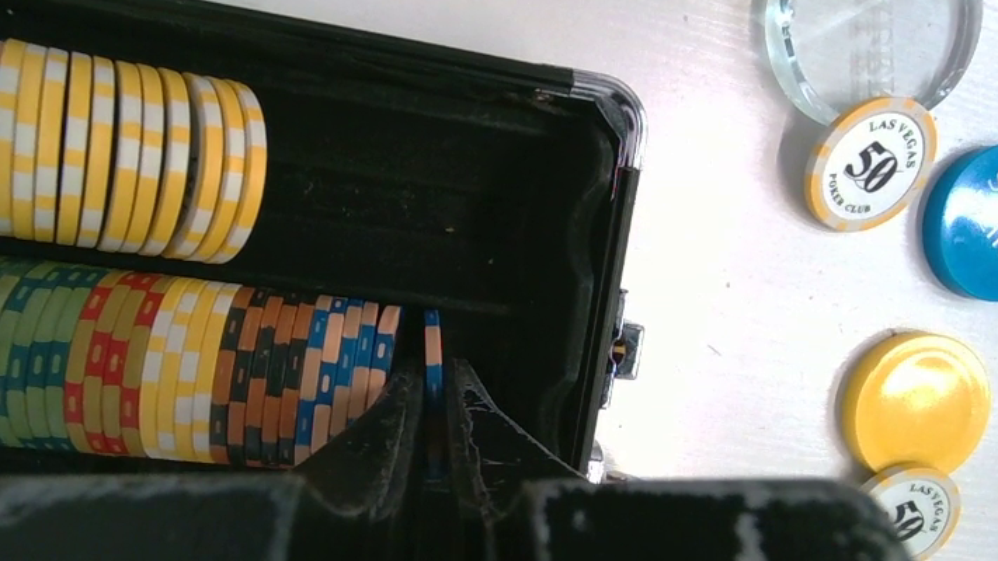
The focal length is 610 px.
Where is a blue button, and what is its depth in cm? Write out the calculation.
Pixel: (977, 225)
Opposite edges: (977, 150), (977, 298)
Size in the image = 298 - 150 = 148 px
Actual size ~ 4.6 cm
Depth = focal length * actual size / size in the image = 610 * 4.6 / 148 = 19.0 cm
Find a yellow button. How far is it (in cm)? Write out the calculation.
Pixel: (920, 394)
Opposite edges: (914, 462), (919, 333)
Size in the image = sqrt((919 - 914)**2 + (462 - 333)**2) = 129 px
Actual size ~ 4.2 cm
Depth = focal length * actual size / size in the image = 610 * 4.2 / 129 = 19.9 cm
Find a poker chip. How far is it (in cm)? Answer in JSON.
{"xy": [873, 154], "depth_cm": 17.5}
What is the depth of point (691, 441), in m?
0.19
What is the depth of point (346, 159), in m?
0.15
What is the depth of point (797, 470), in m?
0.19
